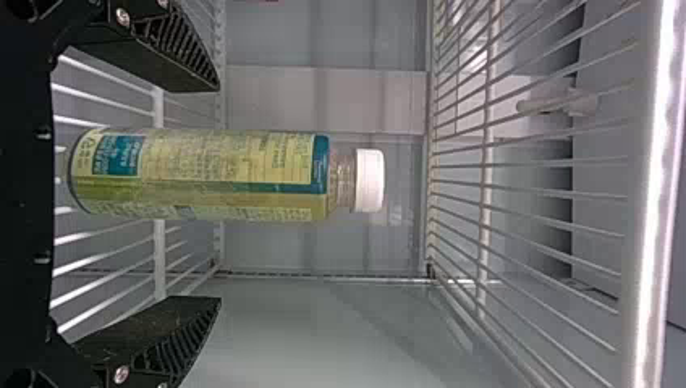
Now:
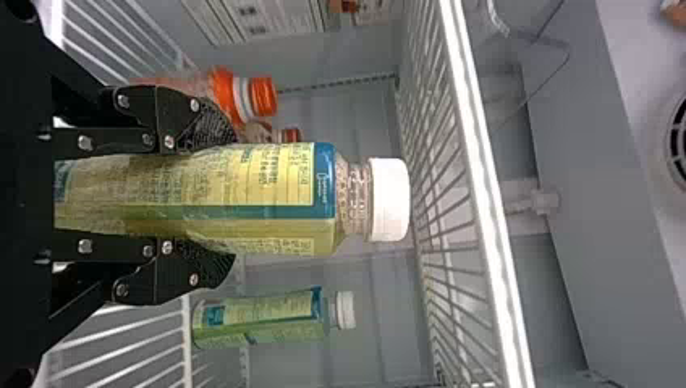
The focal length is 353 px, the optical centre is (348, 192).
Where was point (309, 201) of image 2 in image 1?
moved
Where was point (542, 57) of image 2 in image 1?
out of view
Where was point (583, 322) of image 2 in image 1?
[583, 232]
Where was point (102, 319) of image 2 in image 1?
hidden
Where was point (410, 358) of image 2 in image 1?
[398, 250]
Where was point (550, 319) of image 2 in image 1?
[547, 227]
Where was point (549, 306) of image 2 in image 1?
[549, 214]
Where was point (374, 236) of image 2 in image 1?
moved
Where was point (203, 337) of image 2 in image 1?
hidden
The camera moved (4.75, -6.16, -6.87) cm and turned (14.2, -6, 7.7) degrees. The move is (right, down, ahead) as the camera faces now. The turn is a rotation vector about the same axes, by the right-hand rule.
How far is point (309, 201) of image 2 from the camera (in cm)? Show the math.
Same point in image 1: it moved, so can't triangulate
Depth by eye ≈ 14.3 cm
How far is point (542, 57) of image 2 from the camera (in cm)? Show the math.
Same point in image 1: out of view, so can't triangulate
Depth by eye ≈ 27.1 cm
